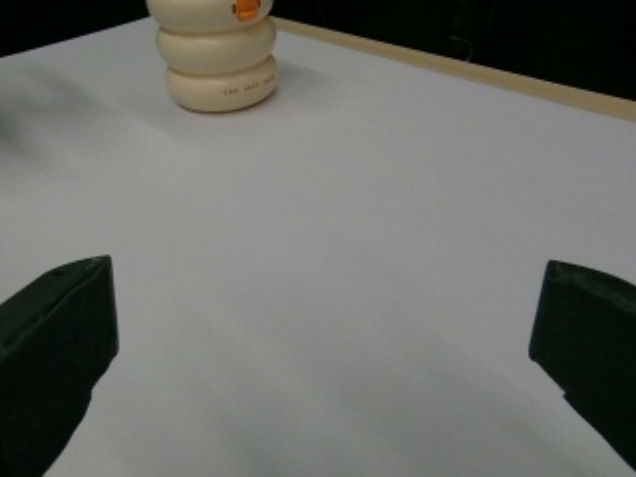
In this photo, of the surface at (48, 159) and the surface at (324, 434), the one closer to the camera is the surface at (324, 434).
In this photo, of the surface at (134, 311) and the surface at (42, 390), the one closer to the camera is the surface at (42, 390).
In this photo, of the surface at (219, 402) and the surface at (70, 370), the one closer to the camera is the surface at (70, 370).
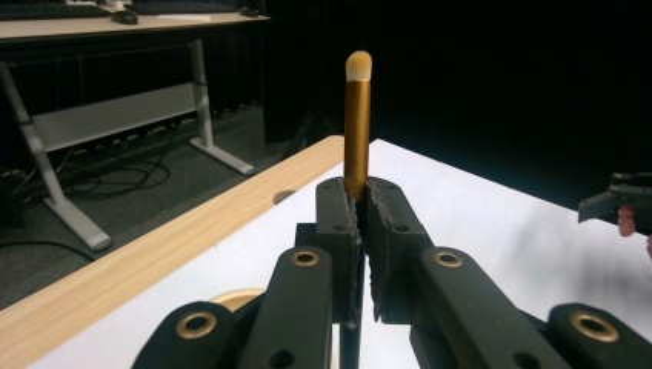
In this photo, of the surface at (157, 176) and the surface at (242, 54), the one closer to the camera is the surface at (157, 176).
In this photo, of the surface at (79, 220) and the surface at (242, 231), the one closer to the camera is the surface at (242, 231).
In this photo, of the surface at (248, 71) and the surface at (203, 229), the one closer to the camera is the surface at (203, 229).
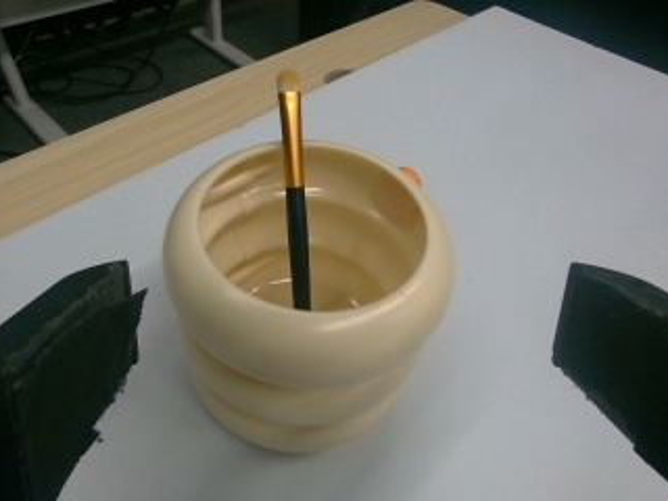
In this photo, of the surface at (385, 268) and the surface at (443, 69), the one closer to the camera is the surface at (385, 268).
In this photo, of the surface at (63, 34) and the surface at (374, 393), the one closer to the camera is the surface at (374, 393).
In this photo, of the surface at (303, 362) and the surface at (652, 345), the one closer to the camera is the surface at (652, 345).
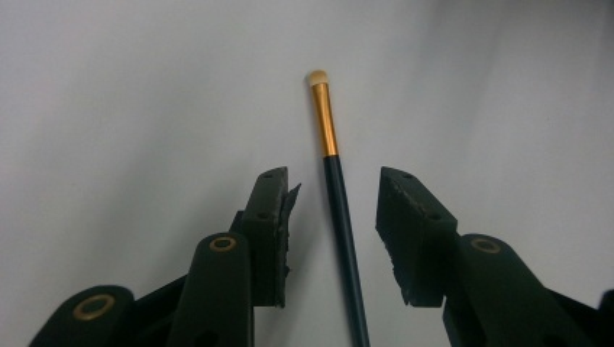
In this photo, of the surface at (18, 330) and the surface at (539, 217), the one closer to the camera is the surface at (18, 330).
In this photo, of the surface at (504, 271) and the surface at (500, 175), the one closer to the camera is the surface at (504, 271).
